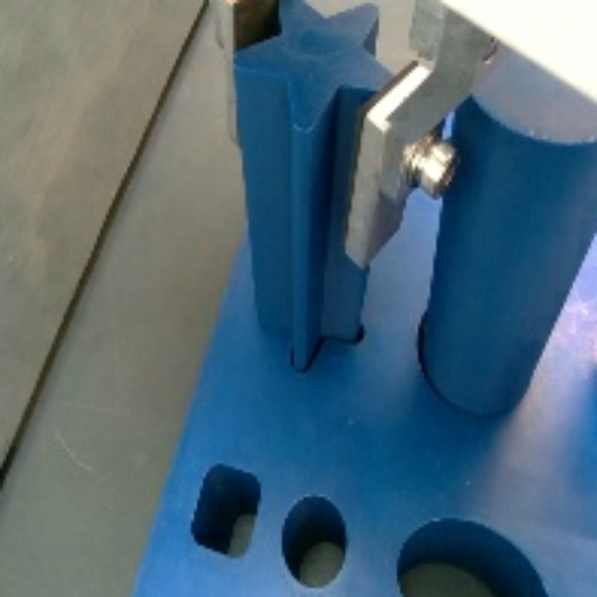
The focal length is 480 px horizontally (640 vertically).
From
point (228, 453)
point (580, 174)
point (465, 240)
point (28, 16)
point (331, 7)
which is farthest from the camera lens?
point (331, 7)

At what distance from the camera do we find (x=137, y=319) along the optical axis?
27.8 cm

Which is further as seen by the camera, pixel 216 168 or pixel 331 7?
pixel 331 7

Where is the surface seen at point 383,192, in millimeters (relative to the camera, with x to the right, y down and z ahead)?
(20, -19, 113)

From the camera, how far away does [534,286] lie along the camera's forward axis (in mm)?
126

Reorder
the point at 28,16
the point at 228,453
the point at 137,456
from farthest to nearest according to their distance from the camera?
the point at 28,16 → the point at 137,456 → the point at 228,453

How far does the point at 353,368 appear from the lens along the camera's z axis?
7.58 inches

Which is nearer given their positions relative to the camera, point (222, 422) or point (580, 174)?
point (580, 174)

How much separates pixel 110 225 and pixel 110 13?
12.6cm

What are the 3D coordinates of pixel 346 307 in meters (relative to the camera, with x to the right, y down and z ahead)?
(0.018, 0.002, 0.184)

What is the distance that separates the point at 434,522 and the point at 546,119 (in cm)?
10.9

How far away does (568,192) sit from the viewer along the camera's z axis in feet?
0.339

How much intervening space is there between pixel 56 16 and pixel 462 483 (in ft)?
1.072

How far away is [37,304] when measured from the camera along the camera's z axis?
0.880ft

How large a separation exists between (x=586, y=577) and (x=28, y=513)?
0.240m

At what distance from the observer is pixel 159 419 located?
9.80 inches

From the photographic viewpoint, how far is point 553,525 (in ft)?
0.527

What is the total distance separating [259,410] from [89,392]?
0.405 ft

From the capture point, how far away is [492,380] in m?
0.160

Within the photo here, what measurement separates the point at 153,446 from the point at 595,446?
0.633 ft

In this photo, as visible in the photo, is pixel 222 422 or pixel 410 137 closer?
pixel 410 137

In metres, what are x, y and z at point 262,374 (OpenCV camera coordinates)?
(-0.015, 0.023, 0.196)

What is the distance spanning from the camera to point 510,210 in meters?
0.111
